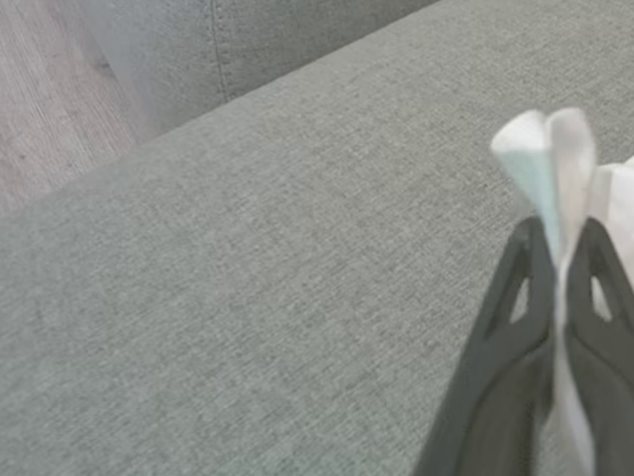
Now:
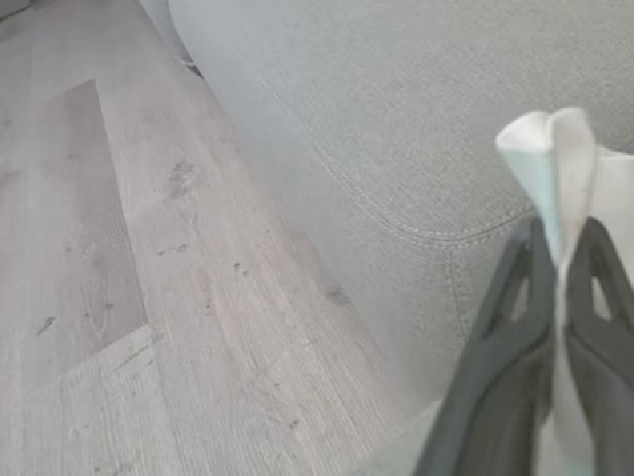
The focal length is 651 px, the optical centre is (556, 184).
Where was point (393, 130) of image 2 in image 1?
out of view
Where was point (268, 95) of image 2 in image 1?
out of view
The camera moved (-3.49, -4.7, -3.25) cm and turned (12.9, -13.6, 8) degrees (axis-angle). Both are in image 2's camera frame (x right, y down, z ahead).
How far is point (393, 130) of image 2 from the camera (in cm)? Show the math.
In image 1: out of view, so can't triangulate
Estimated depth ≈ 49.6 cm
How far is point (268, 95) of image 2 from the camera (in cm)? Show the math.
In image 1: out of view, so can't triangulate
Estimated depth ≈ 65.4 cm
